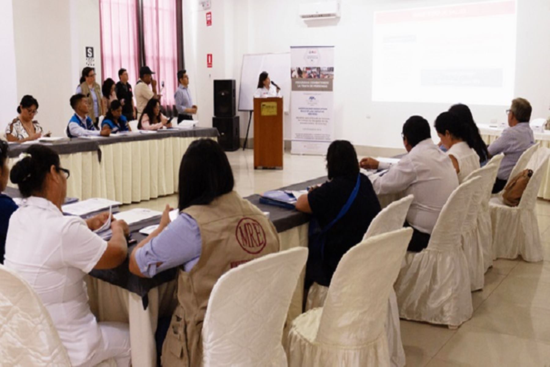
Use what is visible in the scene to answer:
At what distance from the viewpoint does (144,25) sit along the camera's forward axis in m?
10.5

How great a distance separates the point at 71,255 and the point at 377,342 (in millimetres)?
1174

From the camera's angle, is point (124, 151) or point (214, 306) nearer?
point (214, 306)

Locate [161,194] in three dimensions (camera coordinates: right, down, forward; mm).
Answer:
(-1343, 134, 6887)

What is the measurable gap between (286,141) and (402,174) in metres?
8.33

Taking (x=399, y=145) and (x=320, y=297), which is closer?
(x=320, y=297)

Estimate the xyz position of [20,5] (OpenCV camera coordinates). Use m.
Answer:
(-3.47, -2.43, 7.91)

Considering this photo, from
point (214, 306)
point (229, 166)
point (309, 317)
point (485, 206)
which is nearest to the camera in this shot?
point (214, 306)

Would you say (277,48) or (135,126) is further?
(277,48)

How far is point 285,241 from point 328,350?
0.69 m

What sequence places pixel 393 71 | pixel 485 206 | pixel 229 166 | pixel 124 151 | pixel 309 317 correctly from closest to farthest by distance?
1. pixel 229 166
2. pixel 309 317
3. pixel 485 206
4. pixel 124 151
5. pixel 393 71

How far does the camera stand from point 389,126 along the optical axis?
10.3m

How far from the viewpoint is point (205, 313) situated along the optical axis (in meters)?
1.78

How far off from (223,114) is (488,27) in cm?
497

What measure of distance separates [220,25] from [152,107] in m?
4.58

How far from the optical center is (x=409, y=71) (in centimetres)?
995

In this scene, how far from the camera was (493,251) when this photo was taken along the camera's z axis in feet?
15.3

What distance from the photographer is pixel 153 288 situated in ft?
6.76

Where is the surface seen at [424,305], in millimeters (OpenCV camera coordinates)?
(878, 712, 3400)

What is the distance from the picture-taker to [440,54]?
9586mm

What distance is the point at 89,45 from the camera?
9.08m

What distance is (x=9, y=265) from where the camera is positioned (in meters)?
1.92

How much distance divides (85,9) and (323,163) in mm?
4469
